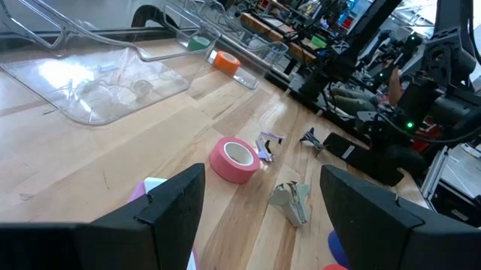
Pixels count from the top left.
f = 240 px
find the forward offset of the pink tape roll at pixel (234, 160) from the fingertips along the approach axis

approximately 197mm

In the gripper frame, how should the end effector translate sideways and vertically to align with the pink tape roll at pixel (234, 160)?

left 21mm, down 83mm

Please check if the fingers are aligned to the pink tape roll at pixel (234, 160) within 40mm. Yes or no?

no

